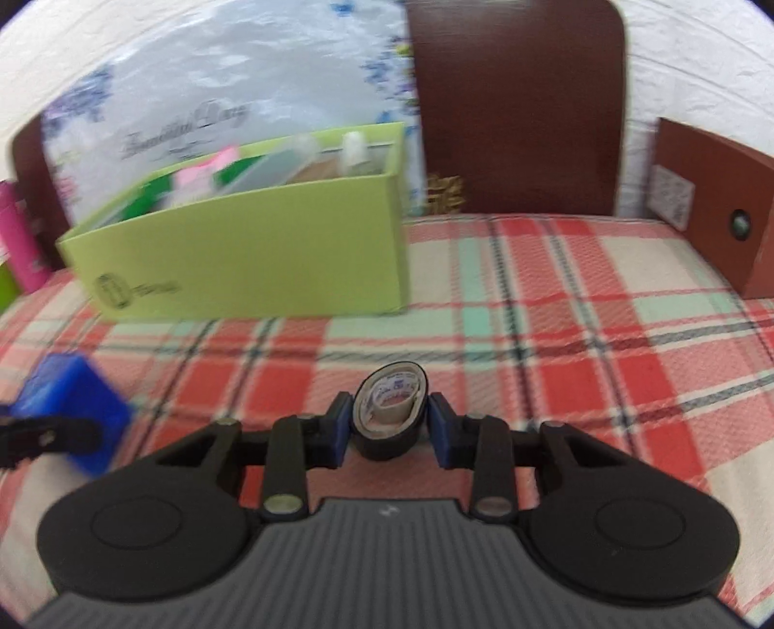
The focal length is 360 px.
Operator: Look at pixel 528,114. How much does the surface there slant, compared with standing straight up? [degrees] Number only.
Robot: 5
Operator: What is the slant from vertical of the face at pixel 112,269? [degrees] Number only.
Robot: 1
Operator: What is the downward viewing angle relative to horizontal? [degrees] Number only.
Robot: 41
